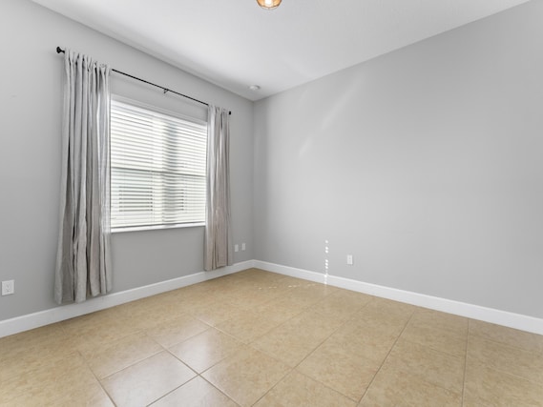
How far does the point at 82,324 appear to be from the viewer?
7.54 ft

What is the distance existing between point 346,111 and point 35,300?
152 inches

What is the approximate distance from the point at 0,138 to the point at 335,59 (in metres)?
3.43

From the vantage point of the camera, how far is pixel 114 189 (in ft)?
9.08

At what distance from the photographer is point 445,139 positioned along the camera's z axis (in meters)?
2.62

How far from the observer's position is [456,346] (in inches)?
77.7

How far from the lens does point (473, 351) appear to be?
191 centimetres

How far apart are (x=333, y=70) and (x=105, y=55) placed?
2.67 meters

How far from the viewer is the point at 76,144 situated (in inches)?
95.1

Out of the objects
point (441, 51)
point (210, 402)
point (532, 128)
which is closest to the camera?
point (210, 402)

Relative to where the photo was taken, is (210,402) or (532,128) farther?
(532,128)

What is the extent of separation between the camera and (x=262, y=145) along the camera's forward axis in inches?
169

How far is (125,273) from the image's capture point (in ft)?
9.34

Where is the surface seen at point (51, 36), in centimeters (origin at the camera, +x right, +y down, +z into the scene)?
(-204, -155, 235)

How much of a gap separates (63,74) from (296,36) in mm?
2320

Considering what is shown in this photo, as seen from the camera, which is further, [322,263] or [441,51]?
[322,263]

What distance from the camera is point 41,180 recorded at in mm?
2292

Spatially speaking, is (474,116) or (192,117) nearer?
(474,116)

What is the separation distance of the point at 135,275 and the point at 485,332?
3464 millimetres

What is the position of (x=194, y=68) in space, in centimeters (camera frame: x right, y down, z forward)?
(-101, -178, 334)

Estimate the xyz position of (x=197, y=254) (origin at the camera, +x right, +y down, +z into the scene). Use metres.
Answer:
(-1.04, 0.72, 3.56)

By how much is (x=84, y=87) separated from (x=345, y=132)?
9.60 feet

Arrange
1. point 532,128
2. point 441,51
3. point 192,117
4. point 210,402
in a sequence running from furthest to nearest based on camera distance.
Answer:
point 192,117, point 441,51, point 532,128, point 210,402
